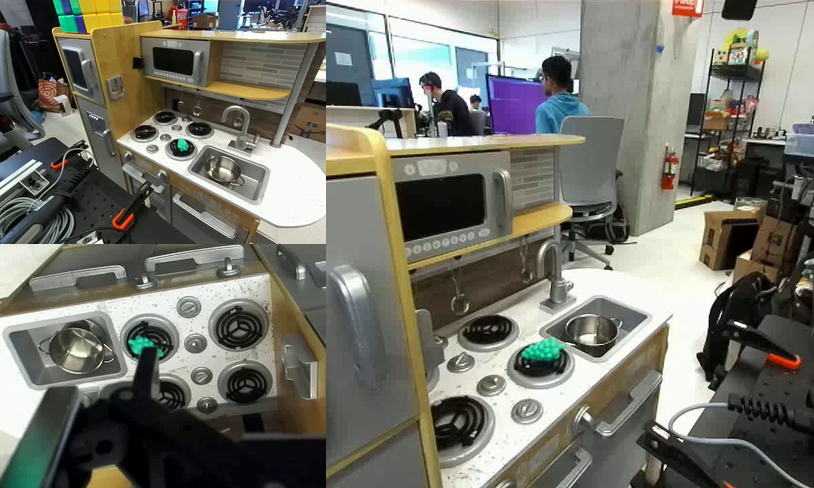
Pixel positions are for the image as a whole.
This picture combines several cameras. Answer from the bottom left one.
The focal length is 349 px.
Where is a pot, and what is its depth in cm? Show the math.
Pixel: (77, 350)
Opposite edges: (56, 332), (97, 368)
Size in the image = √((97 − 56)² + (368 − 332)²) = 55 px
Real size ≈ 12.9 cm
Depth = focal length × real size / size in the image = 349 × 12.9 / 55 = 81.9 cm
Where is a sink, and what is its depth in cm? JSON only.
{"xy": [21, 349], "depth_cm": 81.7}
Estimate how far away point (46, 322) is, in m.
0.77
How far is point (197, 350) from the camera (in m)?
0.81
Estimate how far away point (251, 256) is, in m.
0.83
